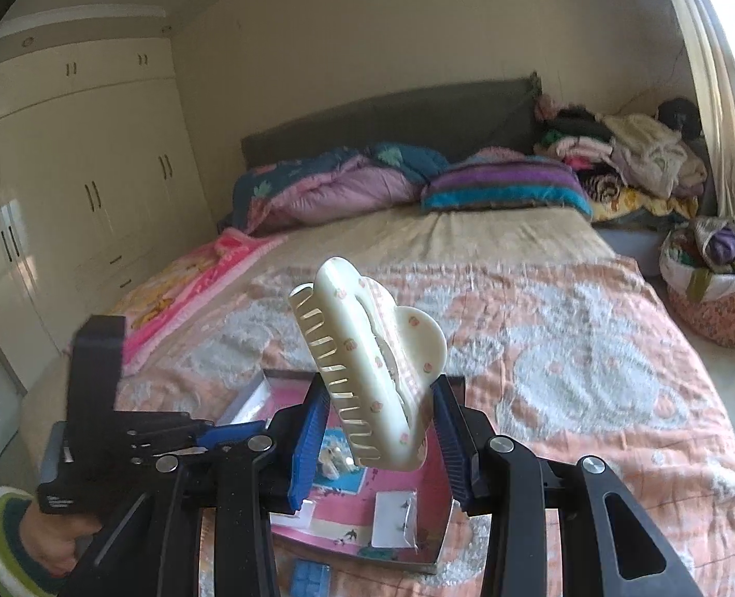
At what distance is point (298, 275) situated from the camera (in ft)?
2.74

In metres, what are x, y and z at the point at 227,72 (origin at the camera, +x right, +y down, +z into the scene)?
(-1.224, -1.934, 2.018)

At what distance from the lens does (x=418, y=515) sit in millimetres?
244

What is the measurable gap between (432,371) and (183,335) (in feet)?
2.55

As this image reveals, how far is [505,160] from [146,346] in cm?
133.4

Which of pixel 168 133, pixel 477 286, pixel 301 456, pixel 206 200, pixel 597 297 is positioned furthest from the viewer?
pixel 206 200

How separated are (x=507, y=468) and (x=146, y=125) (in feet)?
10.29

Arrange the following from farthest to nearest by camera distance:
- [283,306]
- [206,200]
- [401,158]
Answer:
[206,200], [401,158], [283,306]

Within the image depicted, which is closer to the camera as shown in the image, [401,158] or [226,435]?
[226,435]

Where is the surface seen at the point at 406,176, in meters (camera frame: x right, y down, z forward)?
(0.156, -0.503, 1.235)

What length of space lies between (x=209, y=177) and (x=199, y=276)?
207.7 cm

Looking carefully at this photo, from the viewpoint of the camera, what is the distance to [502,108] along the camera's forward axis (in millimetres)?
1530

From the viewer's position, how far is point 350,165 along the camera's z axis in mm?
1340

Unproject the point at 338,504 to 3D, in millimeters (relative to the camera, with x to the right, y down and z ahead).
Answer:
(-32, 209, 274)

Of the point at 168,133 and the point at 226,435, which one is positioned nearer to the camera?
the point at 226,435

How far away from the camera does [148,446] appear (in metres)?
0.16

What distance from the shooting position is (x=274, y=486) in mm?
64

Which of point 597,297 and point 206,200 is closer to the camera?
point 597,297

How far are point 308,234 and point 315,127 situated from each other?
1158 millimetres

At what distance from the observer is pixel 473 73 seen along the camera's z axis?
5.279ft

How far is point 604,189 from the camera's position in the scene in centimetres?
106.8

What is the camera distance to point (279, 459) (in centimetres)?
7.4

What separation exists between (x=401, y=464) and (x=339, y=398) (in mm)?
34
